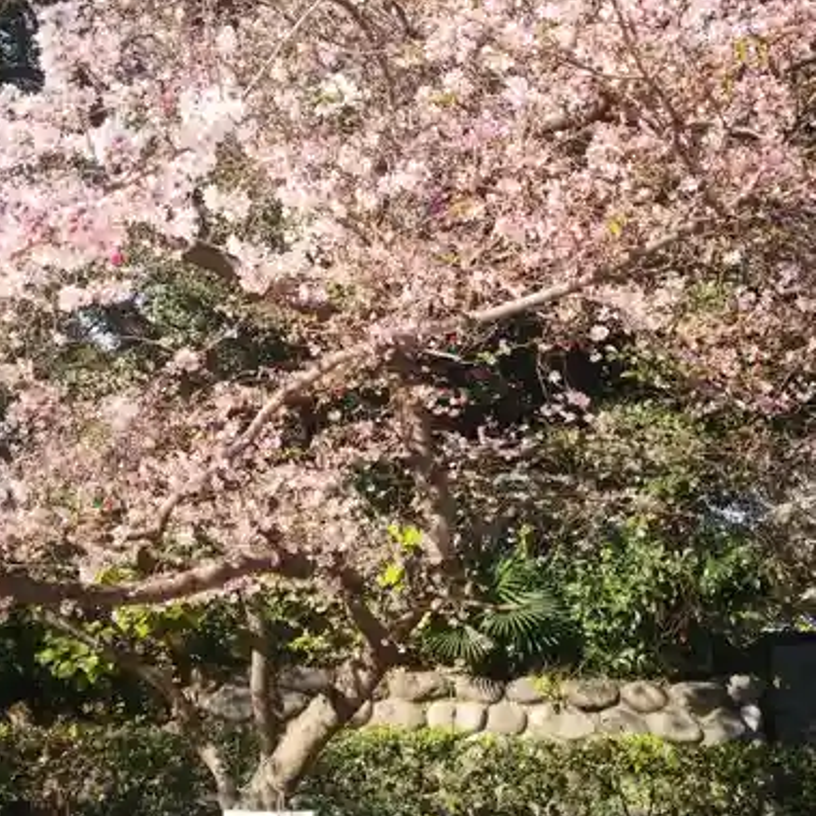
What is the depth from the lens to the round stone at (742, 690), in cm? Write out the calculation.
Opposite edges: (726, 690), (763, 690)
True span across the view ≈ 21.5 cm
Span in pixels = 763 - 726 = 37 px
Focal length ≈ 1180 px
Distance from the camera = focal length · true span / span in pixels = 1180 · 21.5 / 37 = 685.7 cm
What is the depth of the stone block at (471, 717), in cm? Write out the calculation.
Opposite edges: (454, 717), (486, 717)
True span across the view ≈ 18.3 cm
Span in pixels = 486 - 454 = 32 px
Distance from the camera = focal length · true span / span in pixels = 1180 · 18.3 / 32 = 674.8 cm
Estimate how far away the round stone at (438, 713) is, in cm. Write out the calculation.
Opposite edges: (440, 700), (440, 729)
True span across the view ≈ 17.1 cm
Span in pixels = 729 - 700 = 29 px
Distance from the camera = focal length · true span / span in pixels = 1180 · 17.1 / 29 = 695.8 cm
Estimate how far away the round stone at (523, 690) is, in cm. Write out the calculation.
Opposite edges: (505, 692), (546, 689)
True span across the view ≈ 23.8 cm
Span in pixels = √((546 - 505)² + (692 - 689)²) = 41 px
Distance from the camera = focal length · true span / span in pixels = 1180 · 23.8 / 41 = 685.0 cm
